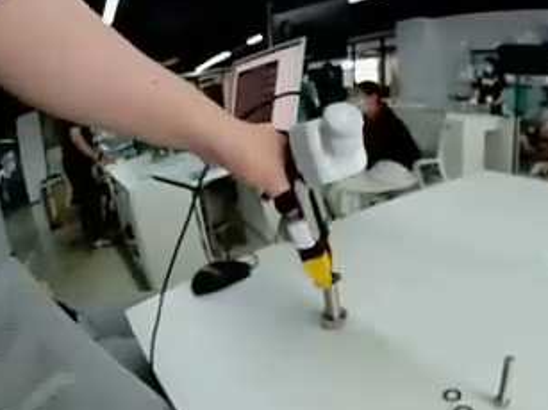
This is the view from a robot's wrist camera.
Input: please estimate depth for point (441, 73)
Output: That's 5.5 meters.
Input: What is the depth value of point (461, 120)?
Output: Roughly 3.3 meters from the viewpoint.
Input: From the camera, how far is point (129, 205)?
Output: That's 2.2 meters.
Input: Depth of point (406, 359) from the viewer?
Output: The camera is 0.4 meters from point (406, 359).
